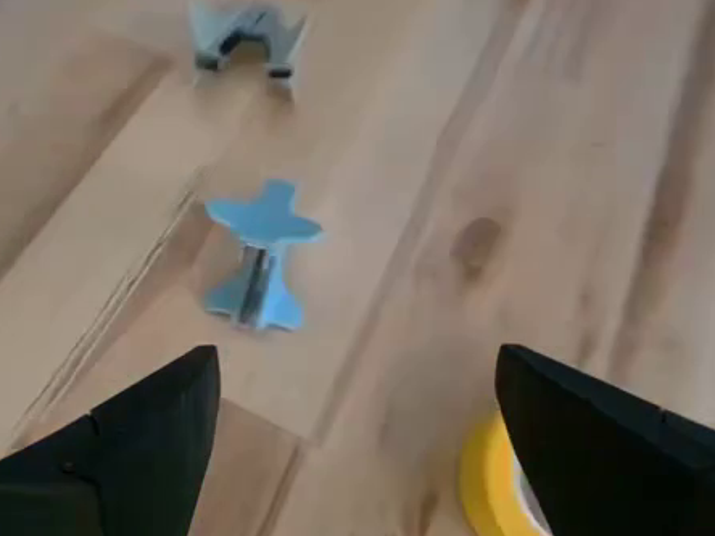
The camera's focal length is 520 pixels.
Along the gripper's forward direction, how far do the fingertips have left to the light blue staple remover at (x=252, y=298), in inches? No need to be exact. 3 in
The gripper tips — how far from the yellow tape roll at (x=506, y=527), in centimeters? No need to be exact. 9 cm
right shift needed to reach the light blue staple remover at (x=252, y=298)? nope
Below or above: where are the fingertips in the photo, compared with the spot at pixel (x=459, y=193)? below
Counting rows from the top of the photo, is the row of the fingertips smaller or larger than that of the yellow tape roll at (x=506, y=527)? smaller
